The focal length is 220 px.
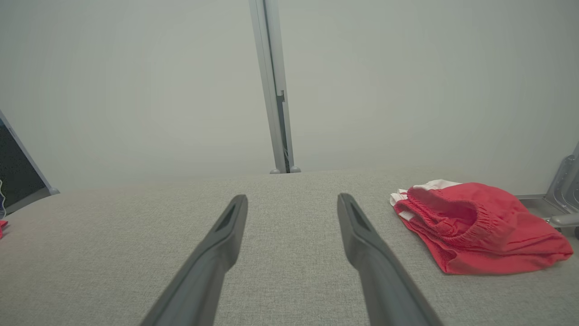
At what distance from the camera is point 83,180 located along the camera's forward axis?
35.16 inches

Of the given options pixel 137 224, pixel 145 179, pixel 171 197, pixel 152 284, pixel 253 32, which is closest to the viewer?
pixel 152 284

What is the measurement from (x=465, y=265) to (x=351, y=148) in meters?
0.573

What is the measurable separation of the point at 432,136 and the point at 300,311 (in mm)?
731

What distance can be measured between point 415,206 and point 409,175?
0.165 m

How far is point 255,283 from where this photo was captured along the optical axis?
0.251 metres

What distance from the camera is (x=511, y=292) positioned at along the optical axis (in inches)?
8.43

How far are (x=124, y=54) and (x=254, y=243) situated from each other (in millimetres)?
735

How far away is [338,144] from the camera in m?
0.762

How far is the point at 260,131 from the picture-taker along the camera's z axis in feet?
2.463

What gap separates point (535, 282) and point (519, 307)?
4.5cm

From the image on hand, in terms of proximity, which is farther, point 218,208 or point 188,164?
point 188,164

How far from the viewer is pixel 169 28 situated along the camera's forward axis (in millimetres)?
615

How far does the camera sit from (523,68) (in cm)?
59.7

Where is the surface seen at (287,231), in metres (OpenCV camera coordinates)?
(-0.002, 0.071, 0.319)

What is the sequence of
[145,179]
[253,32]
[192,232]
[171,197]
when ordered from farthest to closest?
[145,179] → [253,32] → [171,197] → [192,232]

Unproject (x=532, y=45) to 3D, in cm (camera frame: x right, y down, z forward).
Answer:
(67.1, -37.4, 56.7)

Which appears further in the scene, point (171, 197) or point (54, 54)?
point (54, 54)

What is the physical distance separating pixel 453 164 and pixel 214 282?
91.1 cm

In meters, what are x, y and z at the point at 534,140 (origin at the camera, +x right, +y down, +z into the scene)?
(0.808, -0.135, 0.693)

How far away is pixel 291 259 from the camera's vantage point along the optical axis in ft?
0.901

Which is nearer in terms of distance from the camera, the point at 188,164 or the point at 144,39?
the point at 144,39

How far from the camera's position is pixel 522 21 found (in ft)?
1.784
